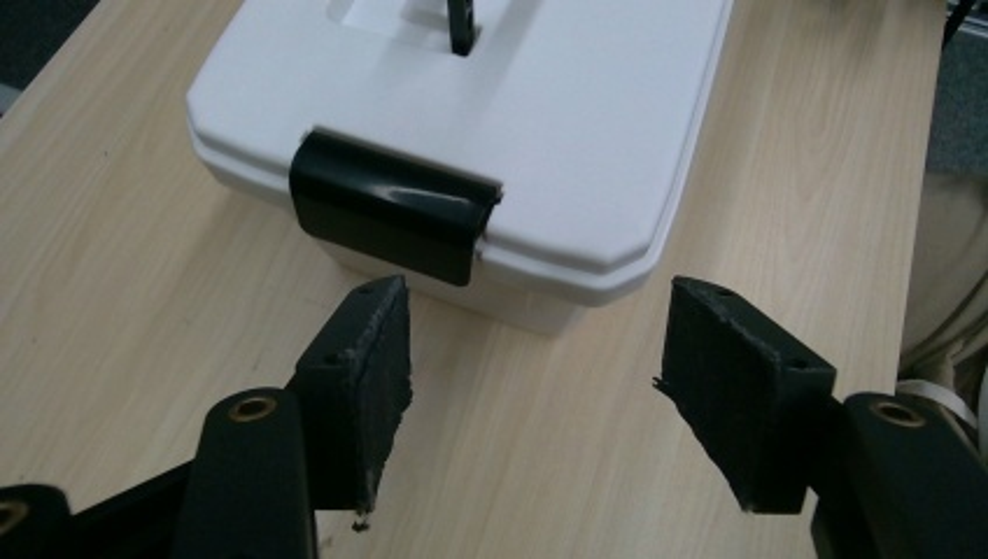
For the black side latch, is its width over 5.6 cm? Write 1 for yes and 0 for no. 0
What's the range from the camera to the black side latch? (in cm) 16.4 cm
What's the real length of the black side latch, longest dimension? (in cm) 6.8 cm
